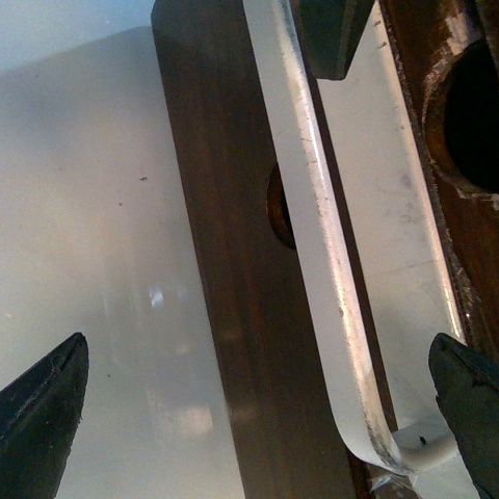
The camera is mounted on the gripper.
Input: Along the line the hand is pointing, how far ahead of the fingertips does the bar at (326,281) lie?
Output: That'd be 17 millimetres.
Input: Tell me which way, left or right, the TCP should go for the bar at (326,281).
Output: For the bar at (326,281), it's right.
